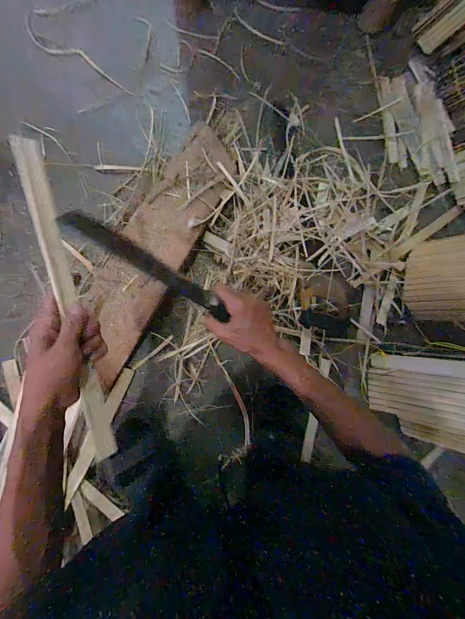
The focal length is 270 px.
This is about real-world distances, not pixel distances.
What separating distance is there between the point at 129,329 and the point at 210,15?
69.0 centimetres

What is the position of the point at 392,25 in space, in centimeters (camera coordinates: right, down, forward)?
(36.5, -64.7, 61.7)

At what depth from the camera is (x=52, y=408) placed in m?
0.302

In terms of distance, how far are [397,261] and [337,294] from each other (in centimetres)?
16.1

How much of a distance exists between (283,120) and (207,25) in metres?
0.263

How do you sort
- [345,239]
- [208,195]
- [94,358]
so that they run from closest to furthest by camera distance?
1. [94,358]
2. [208,195]
3. [345,239]

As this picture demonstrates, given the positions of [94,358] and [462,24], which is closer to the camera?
[94,358]

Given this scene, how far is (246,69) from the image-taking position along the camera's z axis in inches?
24.14

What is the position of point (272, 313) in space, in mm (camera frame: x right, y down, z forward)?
(83, 8, 569)

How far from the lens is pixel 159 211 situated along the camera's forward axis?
1.676 feet

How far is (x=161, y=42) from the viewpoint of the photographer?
0.588 meters

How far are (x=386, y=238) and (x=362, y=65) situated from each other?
42.2 centimetres

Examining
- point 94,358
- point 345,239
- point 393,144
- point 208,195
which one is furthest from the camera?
point 393,144

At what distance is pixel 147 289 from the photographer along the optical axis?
0.518m

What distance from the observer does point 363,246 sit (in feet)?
1.918

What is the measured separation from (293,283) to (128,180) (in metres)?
0.405

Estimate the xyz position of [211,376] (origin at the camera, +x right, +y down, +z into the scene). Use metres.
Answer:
(-0.044, 0.139, 0.556)

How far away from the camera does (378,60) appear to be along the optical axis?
63.3 cm

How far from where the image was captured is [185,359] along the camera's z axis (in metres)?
0.547

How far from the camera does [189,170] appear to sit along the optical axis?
51.5 centimetres

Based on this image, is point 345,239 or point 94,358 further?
point 345,239

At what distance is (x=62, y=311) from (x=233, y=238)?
32.6 centimetres

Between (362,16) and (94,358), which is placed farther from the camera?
(362,16)
